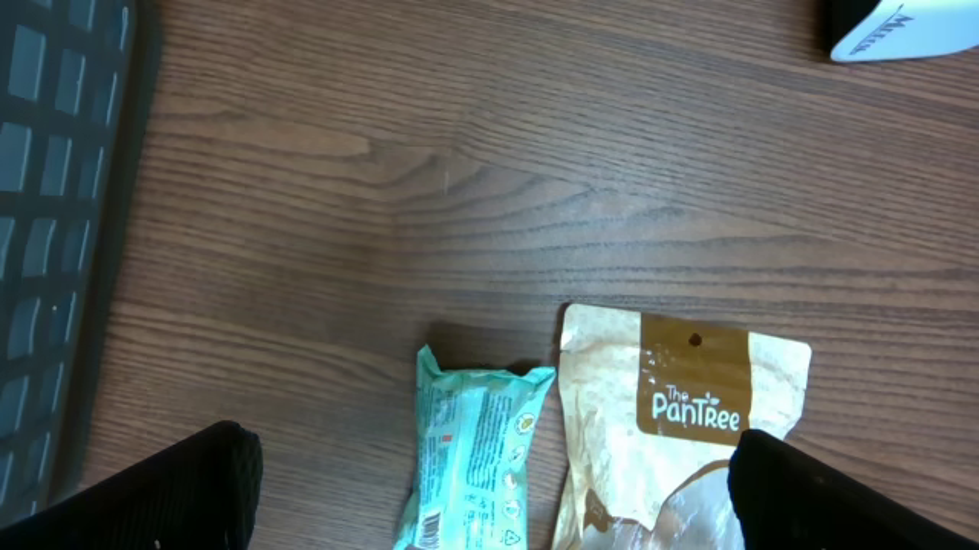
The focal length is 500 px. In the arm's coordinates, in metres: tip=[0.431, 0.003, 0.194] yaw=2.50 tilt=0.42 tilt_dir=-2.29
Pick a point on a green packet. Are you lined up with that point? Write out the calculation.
Green packet: at (478, 405)
Spot straight below the gripper: (477, 320)
Error right in the image ≈ 0.000 m
Error up in the image ≈ -0.043 m
Image right, in the arm's axes = (cos(yaw), sin(yaw)) = (cos(2.50), sin(2.50)) = (-0.801, 0.598)
Image up, in the arm's axes = (-sin(yaw), cos(yaw)) = (-0.598, -0.801)
Move = error right * image right + error up * image up = 0.000 * (-0.801, 0.598) + (-0.043) * (-0.598, -0.801) = (0.026, 0.034) m
Goal = tip + move = (0.431, 0.003) + (0.026, 0.034) = (0.457, 0.037) m
Length of the move = sqrt(0.026^2 + 0.034^2) = 0.043 m
Lined up (within 0.02 m)? 0.043 >= 0.02, so no
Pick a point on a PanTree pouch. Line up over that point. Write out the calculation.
PanTree pouch: at (670, 382)
Spot straight below the gripper: (477, 320)
Error right in the image ≈ 0.106 m
Error up in the image ≈ -0.032 m
Image right, in the arm's axes = (cos(yaw), sin(yaw)) = (cos(2.50), sin(2.50)) = (-0.801, 0.598)
Image up, in the arm's axes = (-sin(yaw), cos(yaw)) = (-0.598, -0.801)
Move = error right * image right + error up * image up = 0.106 * (-0.801, 0.598) + (-0.032) * (-0.598, -0.801) = (-0.066, 0.089) m
Goal = tip + move = (0.431, 0.003) + (-0.066, 0.089) = (0.365, 0.092) m
Length of the move = sqrt((-0.066)^2 + 0.089^2) = 0.111 m
Already lined up (within 0.02 m)? 0.111 >= 0.02, so no
